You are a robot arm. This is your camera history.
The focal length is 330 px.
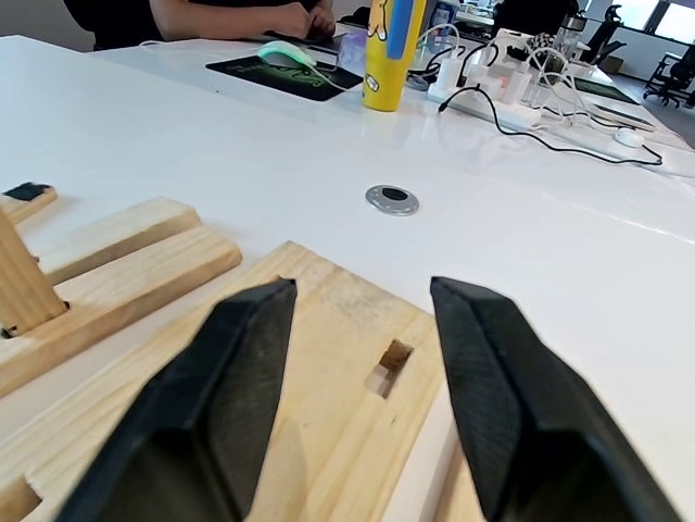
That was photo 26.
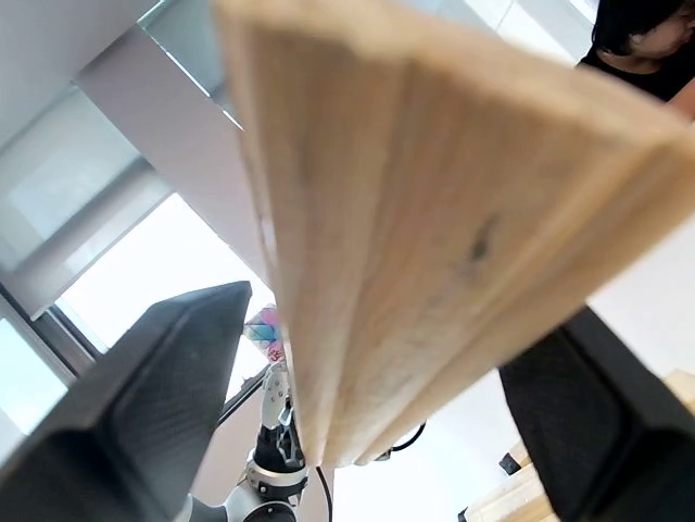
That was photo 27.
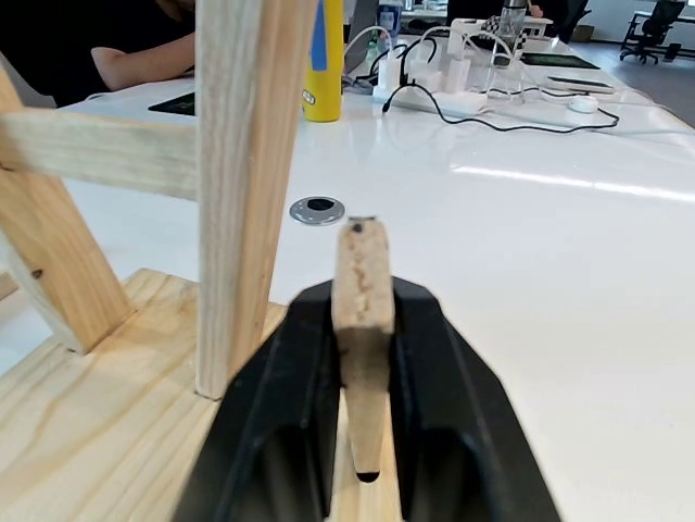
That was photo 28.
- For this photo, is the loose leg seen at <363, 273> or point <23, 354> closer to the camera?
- the loose leg seen at <363, 273>
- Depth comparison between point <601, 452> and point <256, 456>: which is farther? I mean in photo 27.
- point <256, 456>
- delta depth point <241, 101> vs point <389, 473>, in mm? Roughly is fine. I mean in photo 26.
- 303 millimeters
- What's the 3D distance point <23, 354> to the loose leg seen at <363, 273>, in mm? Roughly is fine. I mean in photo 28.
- 247 millimeters
